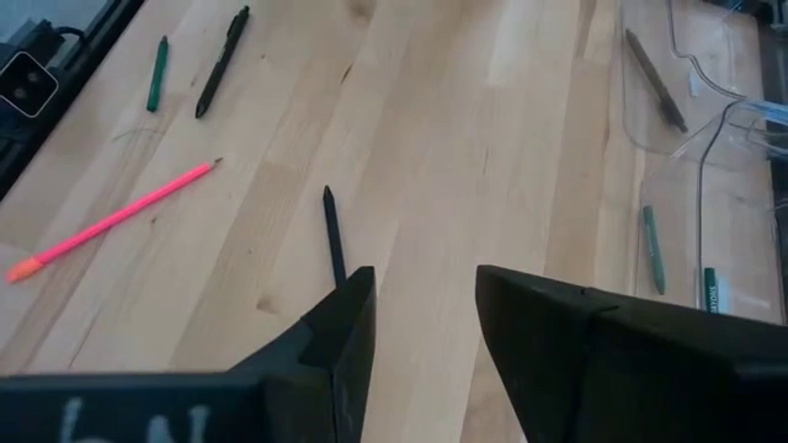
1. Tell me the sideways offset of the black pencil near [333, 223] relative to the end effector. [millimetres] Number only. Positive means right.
-67
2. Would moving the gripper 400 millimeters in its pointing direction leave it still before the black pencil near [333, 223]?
no
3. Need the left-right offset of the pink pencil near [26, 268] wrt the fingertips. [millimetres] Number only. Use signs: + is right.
-305
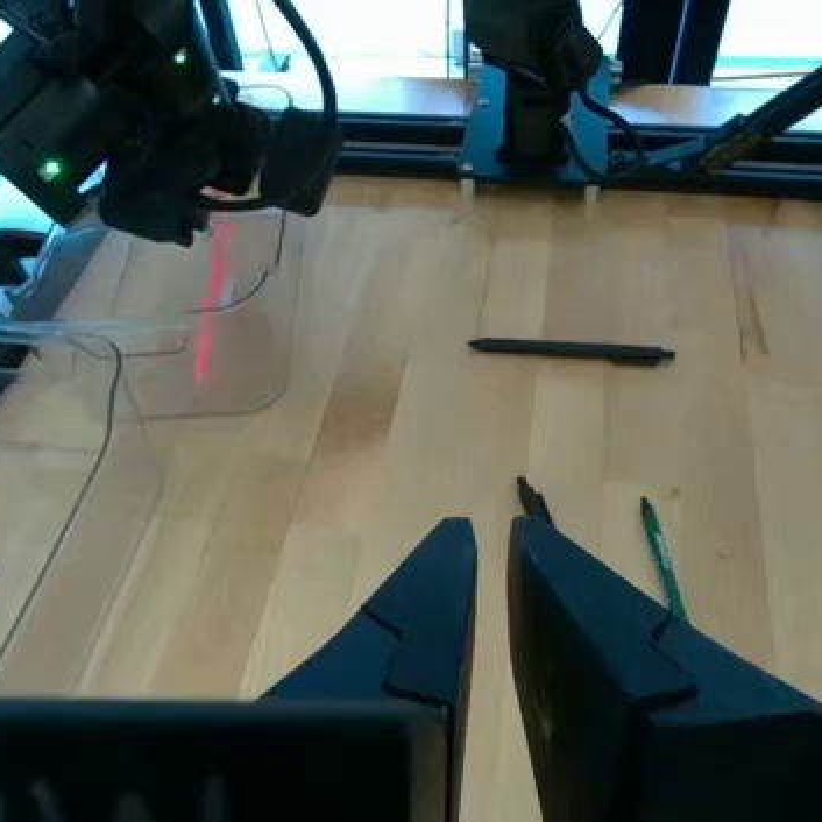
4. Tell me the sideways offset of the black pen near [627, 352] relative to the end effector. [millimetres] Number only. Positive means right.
+132
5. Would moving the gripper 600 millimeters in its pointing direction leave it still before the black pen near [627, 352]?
no
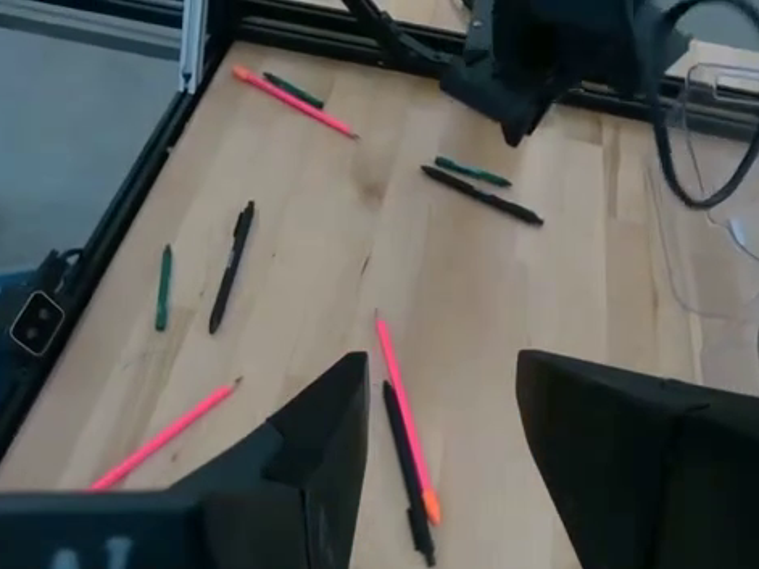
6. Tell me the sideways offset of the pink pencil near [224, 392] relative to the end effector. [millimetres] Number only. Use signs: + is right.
-159
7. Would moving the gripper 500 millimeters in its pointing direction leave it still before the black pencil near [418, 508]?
no
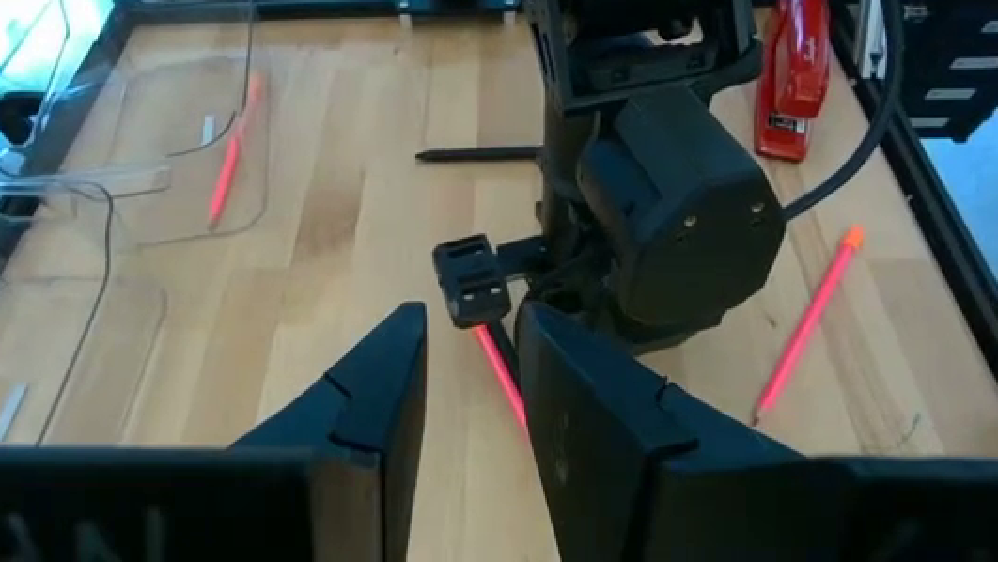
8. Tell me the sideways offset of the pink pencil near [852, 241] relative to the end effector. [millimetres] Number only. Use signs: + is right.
+302
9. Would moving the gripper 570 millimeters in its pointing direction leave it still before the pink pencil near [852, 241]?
no
